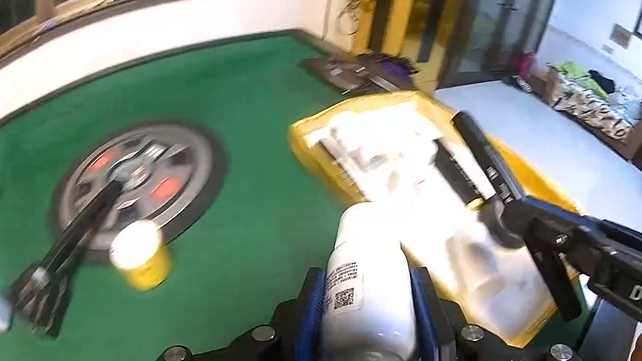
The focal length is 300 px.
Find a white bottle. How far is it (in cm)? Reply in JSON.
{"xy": [369, 330], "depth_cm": 8.3}
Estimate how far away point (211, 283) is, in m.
0.20
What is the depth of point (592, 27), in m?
2.75
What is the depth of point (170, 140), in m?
0.30
